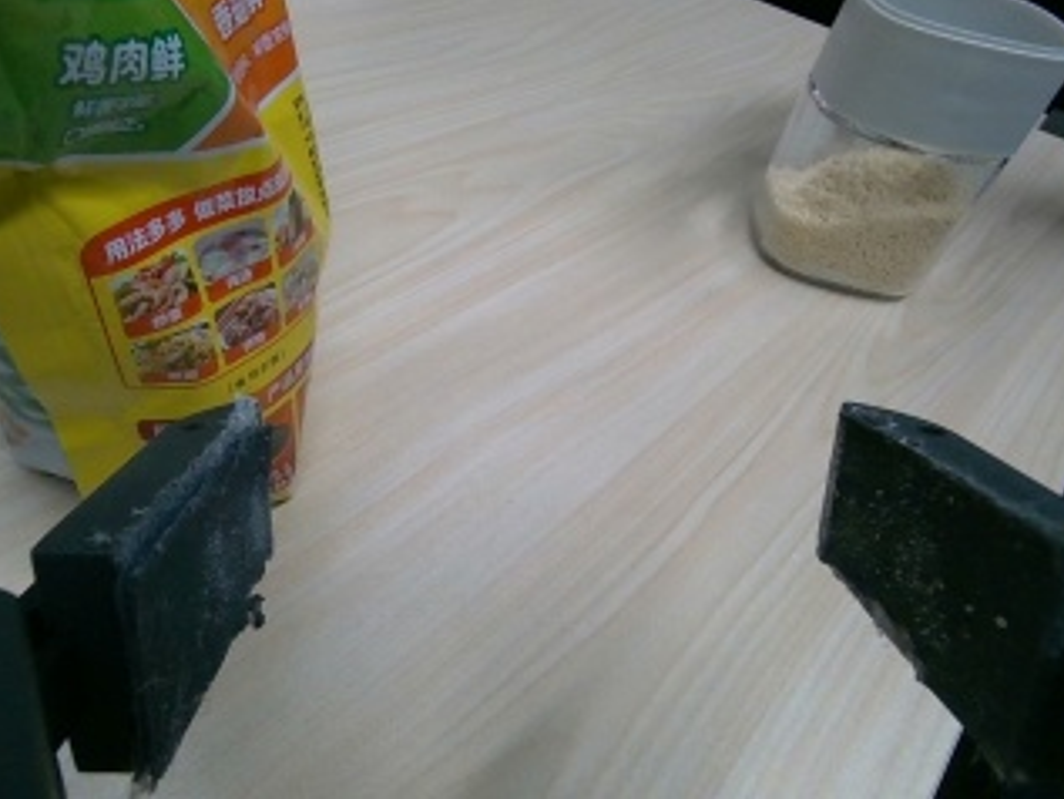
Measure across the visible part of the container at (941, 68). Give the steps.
Actual size ≈ 7.7 cm
Edge pixels: (811, 73), (985, 187)
Size in pixels = √((985 - 811)² + (187 - 73)²) = 208 px
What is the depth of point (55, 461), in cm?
17.6
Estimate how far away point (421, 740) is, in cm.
16.1
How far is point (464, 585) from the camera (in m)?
0.188
